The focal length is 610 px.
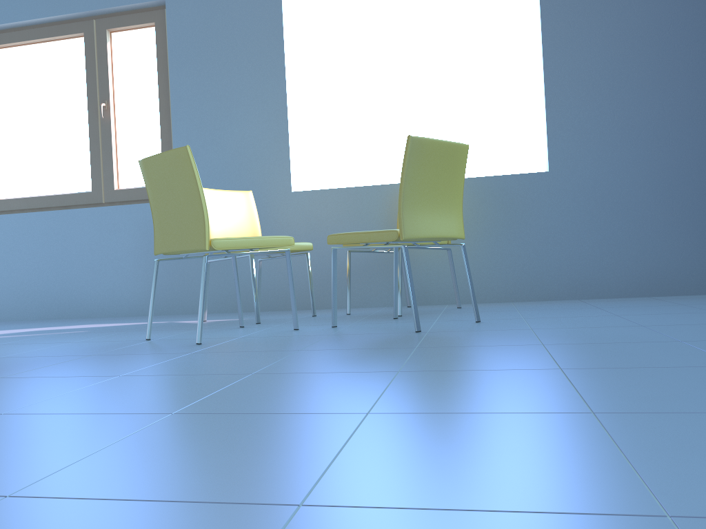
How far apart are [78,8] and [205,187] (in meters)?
1.47

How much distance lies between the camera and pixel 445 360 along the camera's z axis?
152 cm

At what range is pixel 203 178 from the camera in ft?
12.4

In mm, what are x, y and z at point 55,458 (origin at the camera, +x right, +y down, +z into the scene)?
(-413, 269, 848)

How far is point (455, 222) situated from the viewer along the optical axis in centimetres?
238

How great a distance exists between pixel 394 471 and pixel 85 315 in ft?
12.1

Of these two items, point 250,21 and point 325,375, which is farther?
point 250,21

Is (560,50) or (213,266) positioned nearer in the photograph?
(560,50)

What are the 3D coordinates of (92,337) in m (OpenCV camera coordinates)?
(-1.12, 0.31, 2.63)

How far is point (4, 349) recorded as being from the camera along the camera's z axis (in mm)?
2311

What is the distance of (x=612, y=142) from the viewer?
3.29 metres

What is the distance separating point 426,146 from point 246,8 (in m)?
2.09

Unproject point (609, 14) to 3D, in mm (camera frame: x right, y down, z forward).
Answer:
(1382, -1345, 3290)

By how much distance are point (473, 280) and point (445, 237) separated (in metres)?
1.19

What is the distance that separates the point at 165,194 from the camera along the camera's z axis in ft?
7.47

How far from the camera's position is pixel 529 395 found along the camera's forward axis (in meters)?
1.08

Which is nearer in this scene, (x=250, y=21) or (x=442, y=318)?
(x=442, y=318)

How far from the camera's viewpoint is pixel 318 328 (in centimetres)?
247

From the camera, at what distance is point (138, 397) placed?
1253 millimetres

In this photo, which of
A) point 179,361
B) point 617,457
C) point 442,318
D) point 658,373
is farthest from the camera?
point 442,318

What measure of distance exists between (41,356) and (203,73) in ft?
7.51

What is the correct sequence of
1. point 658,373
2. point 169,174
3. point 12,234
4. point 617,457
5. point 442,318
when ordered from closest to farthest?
1. point 617,457
2. point 658,373
3. point 169,174
4. point 442,318
5. point 12,234

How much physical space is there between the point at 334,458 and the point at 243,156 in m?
3.14
